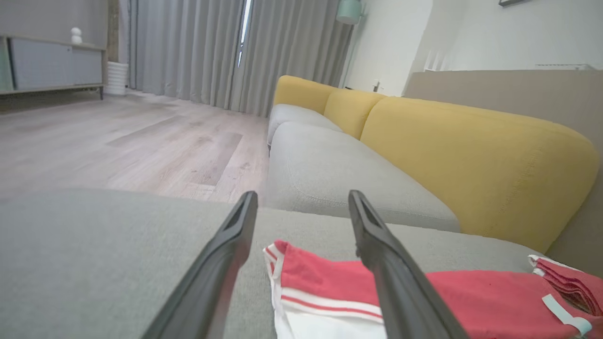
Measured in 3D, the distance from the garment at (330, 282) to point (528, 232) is 78.0 cm.
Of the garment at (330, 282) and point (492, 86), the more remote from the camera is point (492, 86).
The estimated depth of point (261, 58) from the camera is 324.6 cm.
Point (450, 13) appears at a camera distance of 159.1 cm.
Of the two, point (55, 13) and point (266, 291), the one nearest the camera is point (266, 291).
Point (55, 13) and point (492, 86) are 331.4 cm apart.
